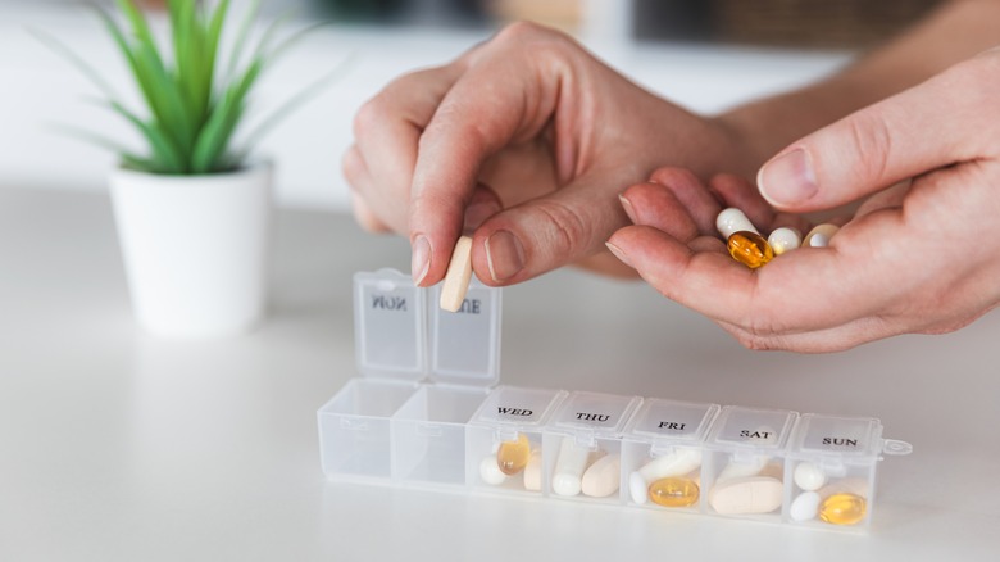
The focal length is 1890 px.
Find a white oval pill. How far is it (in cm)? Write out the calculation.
Position in the image: (746, 495)
Edges: (709, 499), (782, 492)
Apparent span = sqrt((782 - 709)^2 + (499 - 492)^2) = 73 px
Actual span ≈ 1.9 cm
Depth = focal length * actual span / apparent span = 1890 * 1.9 / 73 = 49.2 cm
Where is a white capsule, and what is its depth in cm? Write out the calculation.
Position in the image: (458, 276)
Edges: (449, 311), (467, 236)
Apparent span = sqrt((467 - 449)^2 + (311 - 236)^2) = 77 px
Actual span ≈ 2.1 cm
Depth = focal length * actual span / apparent span = 1890 * 2.1 / 77 = 51.5 cm
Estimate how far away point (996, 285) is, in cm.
50.3
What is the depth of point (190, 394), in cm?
57.8
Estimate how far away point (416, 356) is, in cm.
57.4
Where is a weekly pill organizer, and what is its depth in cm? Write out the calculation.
Position in the image: (573, 434)
Edges: (348, 383), (871, 490)
Apparent span = sqrt((871 - 348)^2 + (490 - 383)^2) = 534 px
Actual span ≈ 14.2 cm
Depth = focal length * actual span / apparent span = 1890 * 14.2 / 534 = 50.3 cm
